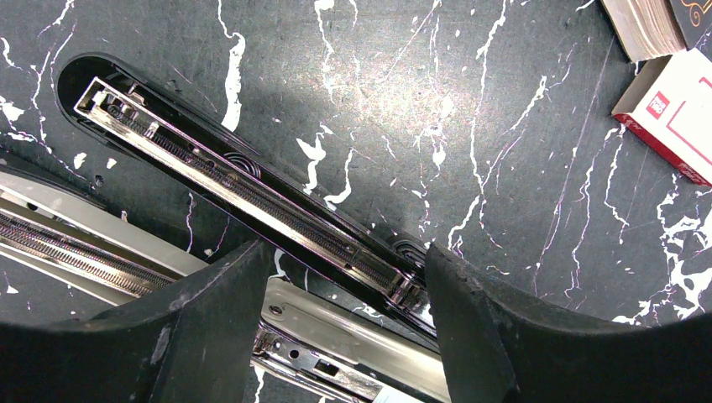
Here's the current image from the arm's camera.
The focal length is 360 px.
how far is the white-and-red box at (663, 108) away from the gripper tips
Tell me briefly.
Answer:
The distance separating the white-and-red box at (663, 108) from the fingertips is 15.8cm.
